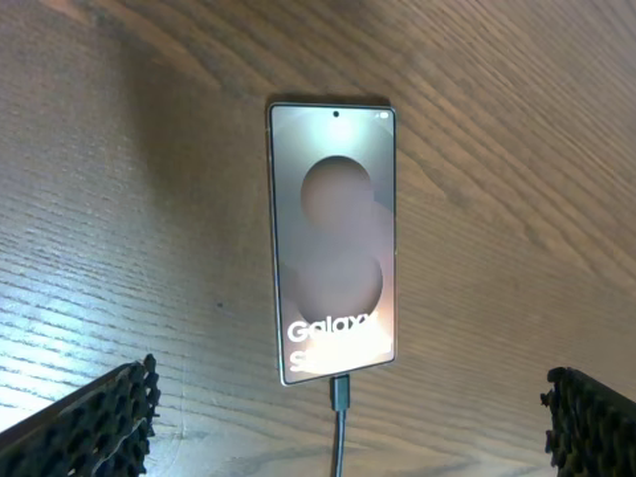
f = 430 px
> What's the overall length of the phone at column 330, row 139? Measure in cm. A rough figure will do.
16 cm
